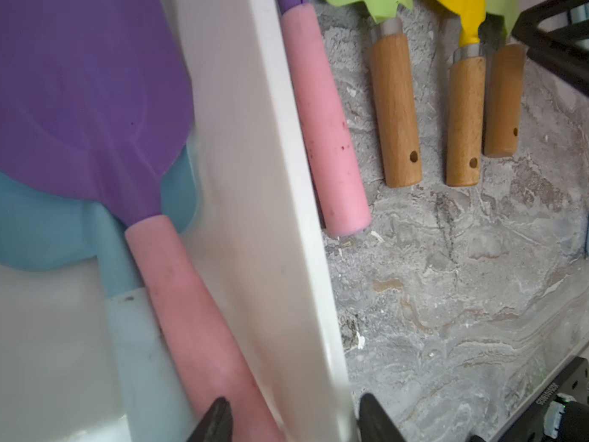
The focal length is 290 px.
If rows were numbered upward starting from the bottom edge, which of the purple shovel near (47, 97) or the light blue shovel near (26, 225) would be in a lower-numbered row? the light blue shovel
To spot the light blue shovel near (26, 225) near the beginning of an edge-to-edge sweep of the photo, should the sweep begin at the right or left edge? left
